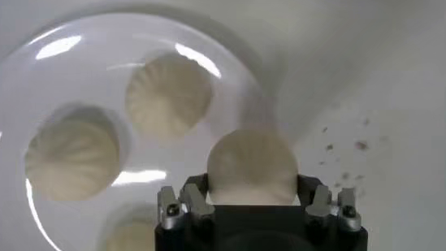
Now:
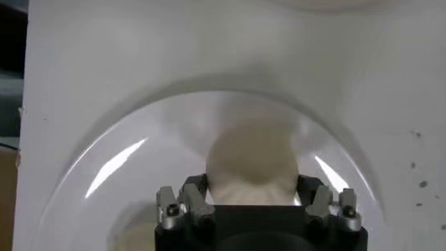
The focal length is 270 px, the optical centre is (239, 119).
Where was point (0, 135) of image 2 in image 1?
out of view
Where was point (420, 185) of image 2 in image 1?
[326, 147]
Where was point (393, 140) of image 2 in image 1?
[313, 104]
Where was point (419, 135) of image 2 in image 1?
[336, 105]
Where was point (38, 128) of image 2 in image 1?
out of view
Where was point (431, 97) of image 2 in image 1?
[355, 75]
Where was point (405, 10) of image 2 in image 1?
out of view
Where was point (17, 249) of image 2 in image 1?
out of view
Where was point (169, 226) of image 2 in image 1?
on the gripper
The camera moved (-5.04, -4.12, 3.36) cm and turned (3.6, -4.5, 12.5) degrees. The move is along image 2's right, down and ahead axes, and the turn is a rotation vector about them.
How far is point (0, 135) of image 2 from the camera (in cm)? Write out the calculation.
In image 1: out of view, so can't triangulate
Estimated depth ≈ 79.1 cm
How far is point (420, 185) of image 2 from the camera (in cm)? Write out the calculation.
In image 1: (326, 147)
Lens distortion: small
Corrected for the turn = (326, 147) rotated by (-3.6, 4.5, -12.5) degrees = (357, 143)
Shift in x = 357 - 420 = -63 px
Pixels from centre = 357 - 239 = 118 px
Depth = (focal length * move right - pixels from centre * move ahead) / shift = (270 * (-5.04) - 118 * 3.36) / (-63) = (-1360.8 - 396.48) / (-63) = -1757.28 / (-63) = 27.9 cm
